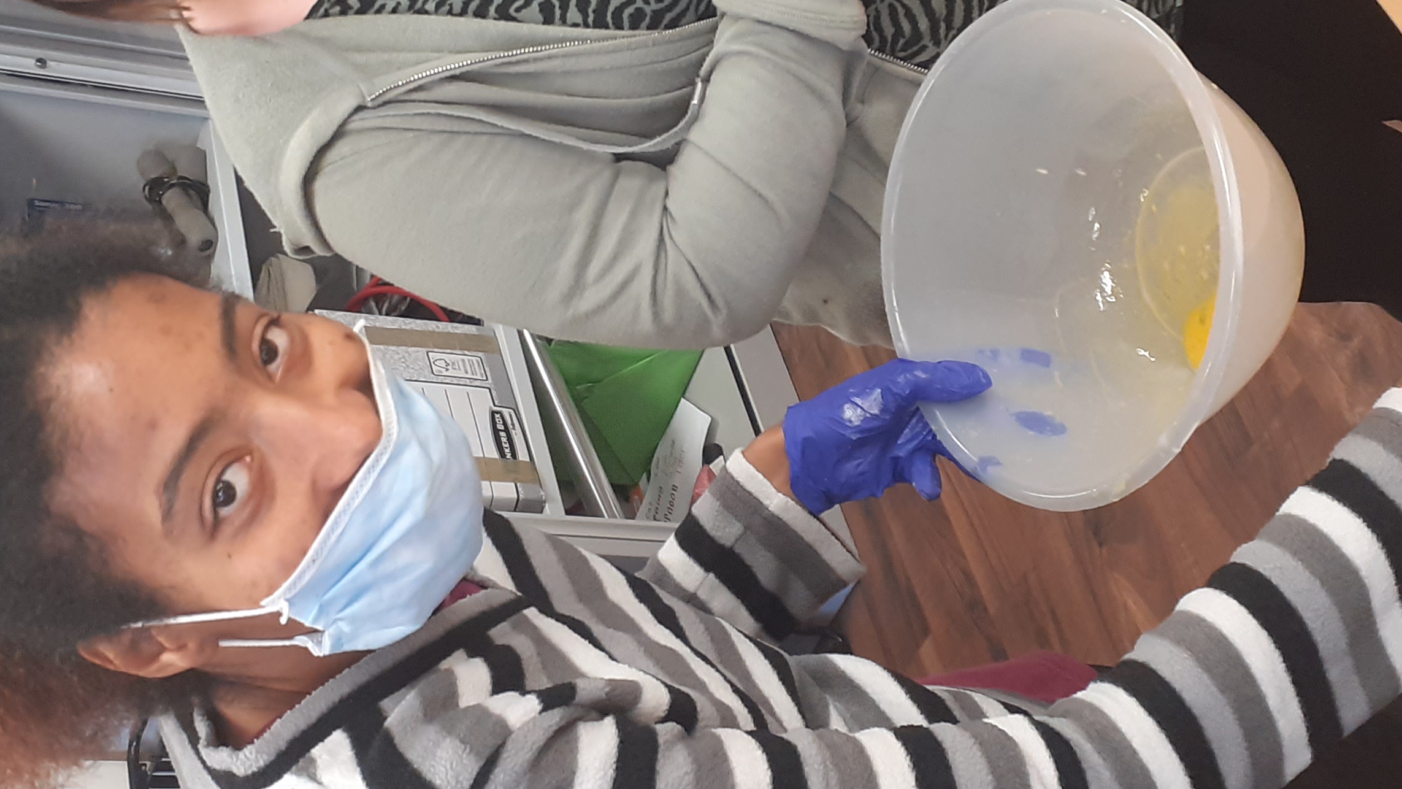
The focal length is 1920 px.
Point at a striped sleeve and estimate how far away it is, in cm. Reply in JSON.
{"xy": [981, 784], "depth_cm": 80.0}
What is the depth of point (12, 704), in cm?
86.0
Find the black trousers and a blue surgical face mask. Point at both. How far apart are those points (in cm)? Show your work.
Black trousers: at (1331, 97), depth: about 117.0 cm
Blue surgical face mask: at (381, 535), depth: about 85.6 cm
Offset in the image plane: about 57.8 cm
Depth offset = 117.0 - 85.6 = 31.4 cm
Distance = sqrt(offset in the image plane^2 + depth offset^2) = sqrt(57.8^2 + 31.4^2) = 65.8 cm
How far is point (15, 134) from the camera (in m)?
1.98
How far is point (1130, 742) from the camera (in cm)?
82.2
